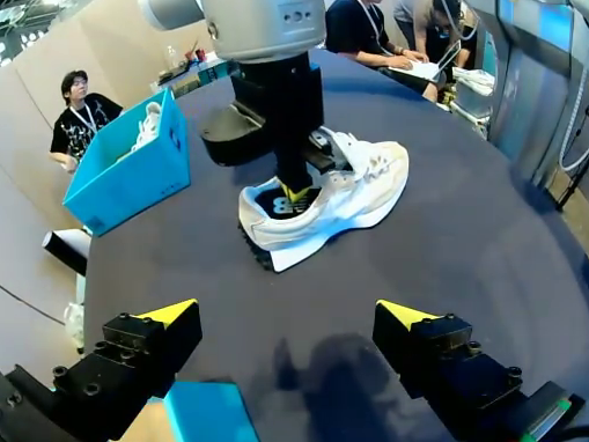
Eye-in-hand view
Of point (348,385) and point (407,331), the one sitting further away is point (348,385).
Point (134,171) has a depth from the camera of 41.6 centimetres.
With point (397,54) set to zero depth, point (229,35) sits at -103.4 centimetres.
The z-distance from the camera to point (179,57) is 175.1 centimetres.
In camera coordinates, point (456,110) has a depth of 136.0 centimetres.
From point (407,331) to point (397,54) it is 164.0 centimetres.
